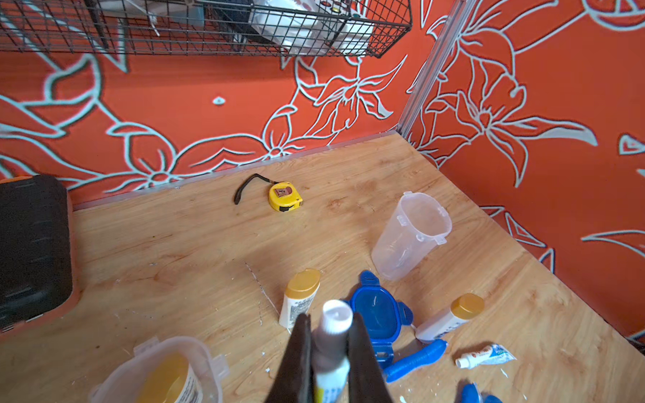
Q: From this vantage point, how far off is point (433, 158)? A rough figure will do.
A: About 75 centimetres
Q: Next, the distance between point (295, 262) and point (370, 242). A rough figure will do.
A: About 15 centimetres
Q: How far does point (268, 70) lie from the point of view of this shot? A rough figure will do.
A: About 44 centimetres
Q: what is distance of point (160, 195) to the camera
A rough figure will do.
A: About 44 centimetres
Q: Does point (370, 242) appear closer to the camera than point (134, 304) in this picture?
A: No
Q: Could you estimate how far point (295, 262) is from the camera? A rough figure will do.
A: About 41 centimetres
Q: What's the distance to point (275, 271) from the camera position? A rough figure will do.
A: About 40 centimetres
